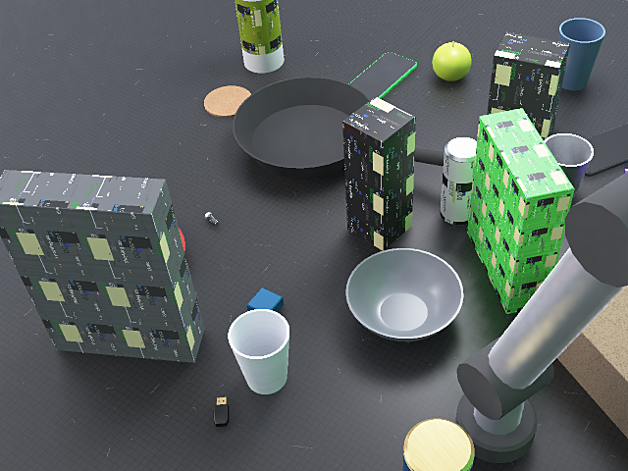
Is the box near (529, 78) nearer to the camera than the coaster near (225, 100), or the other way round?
box
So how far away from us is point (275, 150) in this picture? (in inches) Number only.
54.1
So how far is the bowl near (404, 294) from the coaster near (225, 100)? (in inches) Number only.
21.5
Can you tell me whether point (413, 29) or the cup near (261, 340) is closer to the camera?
cup near (261, 340)
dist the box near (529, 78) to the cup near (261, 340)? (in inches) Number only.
22.8
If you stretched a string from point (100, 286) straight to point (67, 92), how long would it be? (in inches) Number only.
25.9
